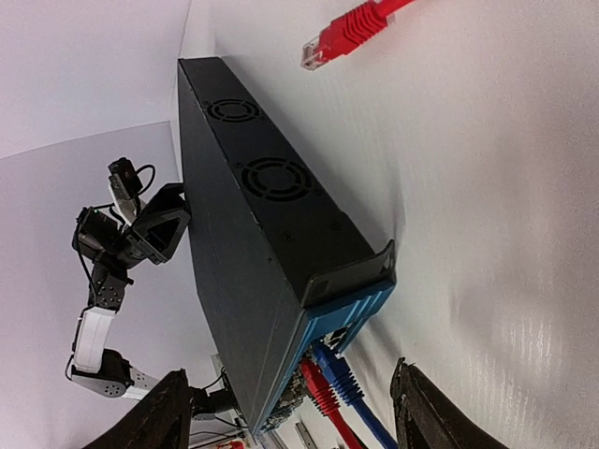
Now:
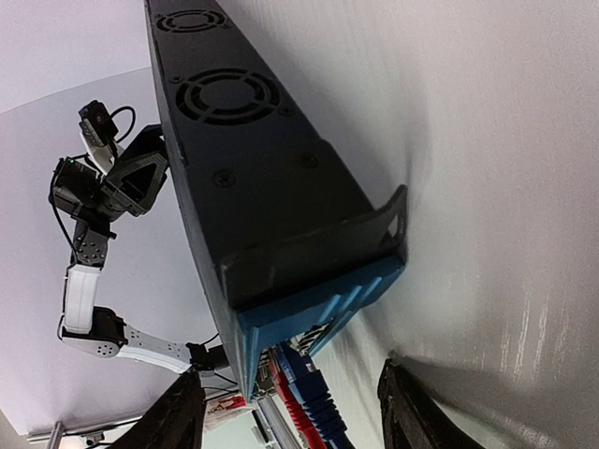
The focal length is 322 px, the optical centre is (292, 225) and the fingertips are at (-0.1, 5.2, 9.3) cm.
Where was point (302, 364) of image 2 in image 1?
[332, 354]
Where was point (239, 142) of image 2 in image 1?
[292, 213]
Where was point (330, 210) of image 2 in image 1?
[351, 255]
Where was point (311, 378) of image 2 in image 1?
[339, 362]
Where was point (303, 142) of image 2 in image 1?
[331, 214]
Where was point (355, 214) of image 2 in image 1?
[365, 256]
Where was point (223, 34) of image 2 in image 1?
[262, 125]
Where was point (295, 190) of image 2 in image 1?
[330, 244]
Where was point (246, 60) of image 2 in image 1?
[283, 150]
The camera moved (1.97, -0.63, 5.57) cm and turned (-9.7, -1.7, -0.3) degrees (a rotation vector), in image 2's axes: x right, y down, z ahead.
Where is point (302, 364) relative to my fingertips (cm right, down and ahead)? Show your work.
Match in image 1: (332, 354)
Lens distortion: small
Corrected for the turn = (332, 354) rotated by (9.7, 1.7, 0.3) degrees = (339, 295)
Parallax in y = 295 - 364 = -69 px
Pixels from centre = 295 - 225 = 70 px
Depth = (focal length * move down - pixels from centre * move ahead) / parallax = (322 * (-0.63) - 70 * 5.57) / (-69) = (-202.86 - 389.9) / (-69) = -592.76 / (-69) = 8.6 cm
Right of the camera: about 0.3 cm
Down from the camera: about 4.0 cm
From the fingertips = (right, down, depth) - fingertips = (0.3, 4.0, 8.6) - (-0.1, 5.2, 9.3) = (0.4, -1.2, -0.7) cm
Between the fingers? maybe
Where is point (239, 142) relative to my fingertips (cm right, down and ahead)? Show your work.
Match in image 1: (292, 213)
Lens distortion: small
Corrected for the turn = (292, 213) rotated by (9.7, 1.7, 0.3) degrees = (302, 158)
Parallax in x = 302 - 239 = 63 px
Pixels from centre = 302 - 292 = 10 px
Depth = (focal length * move right - pixels from centre * move ahead) / parallax = (322 * 1.97 - 10 * 5.57) / 63 = (634.34 - 55.7) / 63 = 578.64 / 63 = 9.2 cm
Right of the camera = (x - centre x) * depth / focal length = (239 - 292) * 9.2 / 322 = -1.5 cm
Down from the camera = (y - centre y) * depth / focal length = (142 - 225) * 9.2 / 322 = -2.4 cm
From the fingertips = (right, down, depth) - fingertips = (-1.5, -2.4, 9.2) - (-0.1, 5.2, 9.3) = (-1.4, -7.6, -0.1) cm
Between the fingers? no
